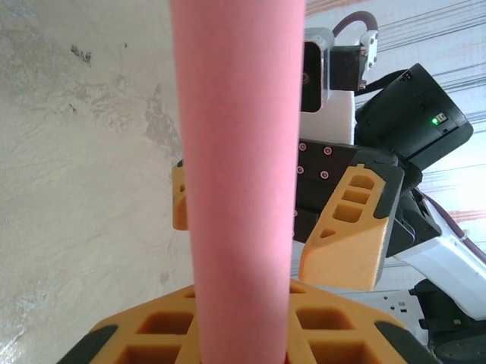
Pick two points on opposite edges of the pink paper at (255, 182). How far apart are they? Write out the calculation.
True size: about 1.8 cm
Edge pixels: (186, 182), (295, 182)
Apparent size = 295 - 186 = 109 px
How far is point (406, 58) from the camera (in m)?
0.613
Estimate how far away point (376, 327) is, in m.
0.061
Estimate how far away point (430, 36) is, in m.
0.598
